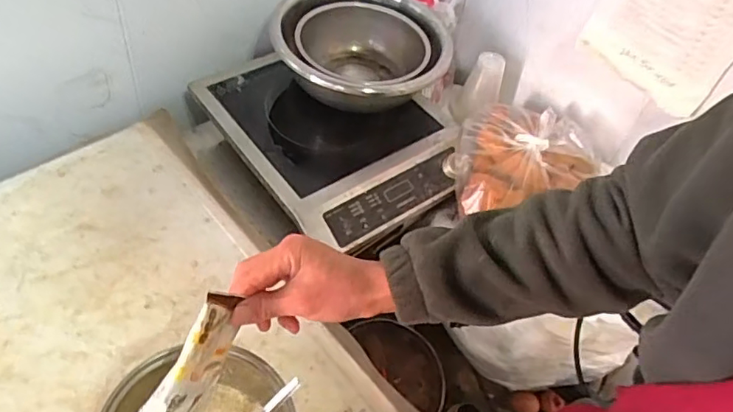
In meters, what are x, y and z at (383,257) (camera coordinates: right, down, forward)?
(0.015, 0.046, 0.510)

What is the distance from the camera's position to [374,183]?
88.3cm

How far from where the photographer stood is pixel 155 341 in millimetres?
676

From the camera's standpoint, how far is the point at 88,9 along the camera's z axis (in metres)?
0.82

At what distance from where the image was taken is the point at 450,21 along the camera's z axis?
1.02m

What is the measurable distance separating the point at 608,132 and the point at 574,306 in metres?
0.59

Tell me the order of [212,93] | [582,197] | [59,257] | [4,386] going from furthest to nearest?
1. [212,93]
2. [59,257]
3. [4,386]
4. [582,197]

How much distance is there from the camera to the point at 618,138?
0.99 meters

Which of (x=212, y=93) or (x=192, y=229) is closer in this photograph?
(x=192, y=229)

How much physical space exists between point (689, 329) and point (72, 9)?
86.1 centimetres

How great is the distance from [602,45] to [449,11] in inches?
10.72

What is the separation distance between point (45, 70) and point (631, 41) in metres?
0.90

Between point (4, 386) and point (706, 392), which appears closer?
point (706, 392)

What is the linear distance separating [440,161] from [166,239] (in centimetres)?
45.2

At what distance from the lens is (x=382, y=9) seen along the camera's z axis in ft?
3.31

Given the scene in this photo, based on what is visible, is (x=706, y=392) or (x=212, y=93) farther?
(x=212, y=93)

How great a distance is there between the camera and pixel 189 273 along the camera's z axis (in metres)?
0.74

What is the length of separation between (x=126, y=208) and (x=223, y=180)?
0.717 ft

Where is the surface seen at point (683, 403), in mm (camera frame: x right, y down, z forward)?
(164, 102, 306)

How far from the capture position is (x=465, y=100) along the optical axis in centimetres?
111.9

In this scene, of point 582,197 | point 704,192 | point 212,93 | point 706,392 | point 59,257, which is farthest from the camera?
point 212,93

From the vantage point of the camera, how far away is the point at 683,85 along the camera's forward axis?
836mm

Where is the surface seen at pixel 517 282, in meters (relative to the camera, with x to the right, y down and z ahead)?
(0.127, 0.065, 0.490)
